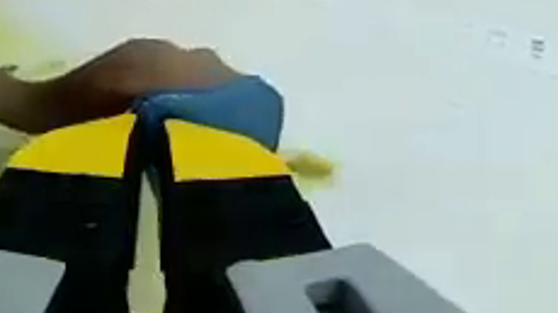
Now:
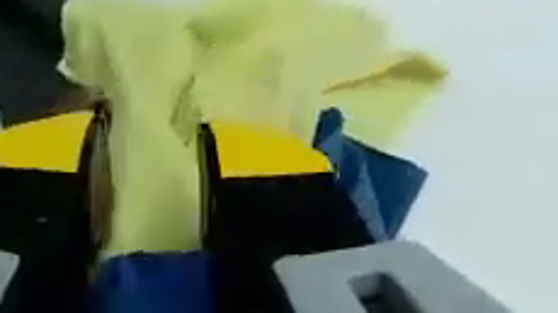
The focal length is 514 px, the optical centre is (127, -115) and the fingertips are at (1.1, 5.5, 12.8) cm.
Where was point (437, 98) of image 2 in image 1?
[327, 191]
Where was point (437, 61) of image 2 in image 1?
[325, 159]
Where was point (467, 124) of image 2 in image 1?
[357, 212]
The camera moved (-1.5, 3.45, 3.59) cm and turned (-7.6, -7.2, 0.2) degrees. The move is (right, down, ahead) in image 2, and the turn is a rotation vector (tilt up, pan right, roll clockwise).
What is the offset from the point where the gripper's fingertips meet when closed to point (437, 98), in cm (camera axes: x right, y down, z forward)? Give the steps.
In image 1: (327, 191)
Lens distortion: too large to triangulate
Depth by eye ≈ 24.8 cm
Right of the camera ≈ 18.6 cm
Down from the camera ≈ 12.8 cm
Offset = (right, down, depth) − fingertips = (18.6, 12.8, 24.8) − (1.1, 5.5, 12.8) = (17.5, 7.3, 12.0) cm
Is that point where the fingertips would close? no
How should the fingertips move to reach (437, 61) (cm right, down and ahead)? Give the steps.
In image 1: (325, 159)
Lens distortion: too large to triangulate
Depth by eye ≈ 27.2 cm
Right of the camera ≈ 19.9 cm
Down from the camera ≈ 11.3 cm
Offset = (right, down, depth) − fingertips = (19.9, 11.3, 27.2) − (1.1, 5.5, 12.8) = (18.8, 5.8, 14.4) cm
Is that point where the fingertips would close? no
